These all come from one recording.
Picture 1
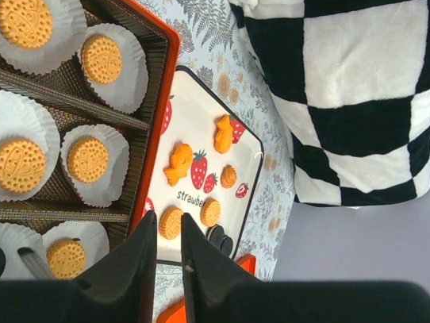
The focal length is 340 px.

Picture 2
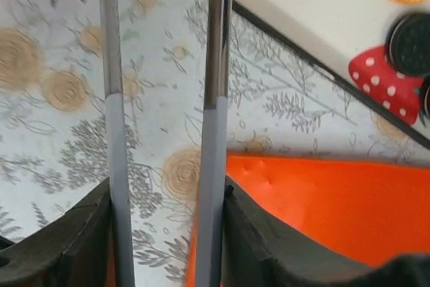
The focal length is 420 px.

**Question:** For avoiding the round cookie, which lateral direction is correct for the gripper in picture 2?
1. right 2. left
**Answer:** 2. left

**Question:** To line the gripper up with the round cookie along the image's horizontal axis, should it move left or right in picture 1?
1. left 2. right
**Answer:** 1. left

